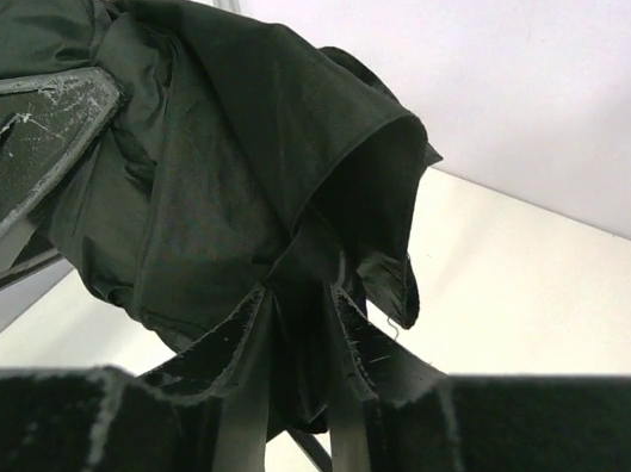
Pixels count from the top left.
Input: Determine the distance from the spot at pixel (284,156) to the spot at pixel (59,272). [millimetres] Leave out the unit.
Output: 705
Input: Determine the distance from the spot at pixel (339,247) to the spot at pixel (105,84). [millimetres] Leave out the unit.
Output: 89
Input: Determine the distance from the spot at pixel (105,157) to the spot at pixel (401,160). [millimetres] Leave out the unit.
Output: 94
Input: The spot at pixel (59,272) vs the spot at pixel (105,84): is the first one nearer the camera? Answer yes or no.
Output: No
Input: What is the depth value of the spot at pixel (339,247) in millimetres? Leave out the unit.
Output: 157
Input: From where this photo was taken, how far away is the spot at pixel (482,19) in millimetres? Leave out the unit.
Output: 598
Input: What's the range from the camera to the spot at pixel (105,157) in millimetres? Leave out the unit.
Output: 149
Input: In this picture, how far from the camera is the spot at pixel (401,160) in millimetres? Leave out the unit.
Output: 138
